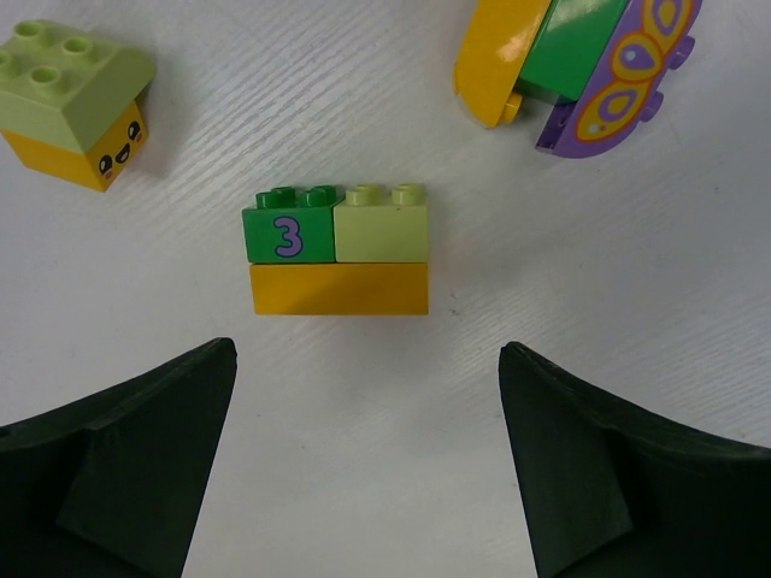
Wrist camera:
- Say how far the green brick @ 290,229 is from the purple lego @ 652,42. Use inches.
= 4.8
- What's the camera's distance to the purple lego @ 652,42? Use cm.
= 13.0
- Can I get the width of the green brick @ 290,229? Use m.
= 0.031
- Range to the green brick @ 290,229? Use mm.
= 160
